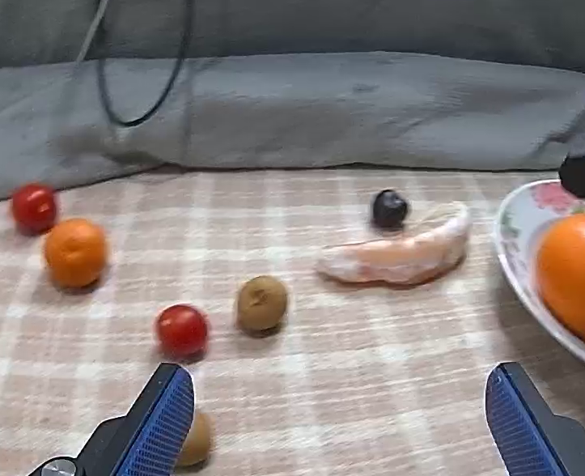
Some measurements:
- The surface at (274, 133) to the surface at (379, 197), how far?
- 3.4 in.
- Quick one: how much further out is the surface at (274, 133) than the surface at (25, 359)?
- 4.8 in.
- Which is at a greater distance from the camera, the surface at (217, 456) or the surface at (267, 29)?
- The surface at (267, 29).
- What's the camera's distance to the surface at (534, 193)?
- 11.8 in.
- Give me the depth of the surface at (379, 197).
- 12.1 in.
